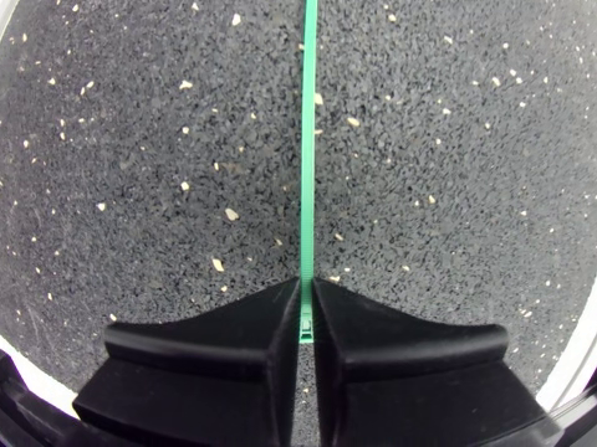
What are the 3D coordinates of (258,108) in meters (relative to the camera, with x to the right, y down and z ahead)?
(-0.019, -0.052, 0.120)

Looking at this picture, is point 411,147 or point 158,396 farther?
point 411,147

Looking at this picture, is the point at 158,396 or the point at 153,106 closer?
the point at 158,396

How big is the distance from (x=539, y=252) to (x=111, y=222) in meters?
0.265

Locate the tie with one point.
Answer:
(310,137)

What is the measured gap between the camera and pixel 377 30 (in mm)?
114

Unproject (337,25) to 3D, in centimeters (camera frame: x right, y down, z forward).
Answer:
(1.8, -9.7, 11.3)

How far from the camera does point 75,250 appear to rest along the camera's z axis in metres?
0.128

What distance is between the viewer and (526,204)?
5.31 inches

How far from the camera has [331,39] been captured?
0.376 ft

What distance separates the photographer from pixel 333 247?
13.3 centimetres

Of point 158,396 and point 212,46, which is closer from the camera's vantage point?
point 158,396

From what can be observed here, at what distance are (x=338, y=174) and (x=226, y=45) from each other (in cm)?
8.3

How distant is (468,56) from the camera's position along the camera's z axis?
0.117 m

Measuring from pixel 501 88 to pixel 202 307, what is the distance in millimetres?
210

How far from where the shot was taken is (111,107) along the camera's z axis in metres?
0.115

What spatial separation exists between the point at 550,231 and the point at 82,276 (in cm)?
30.6

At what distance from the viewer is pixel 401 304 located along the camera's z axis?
0.141 metres
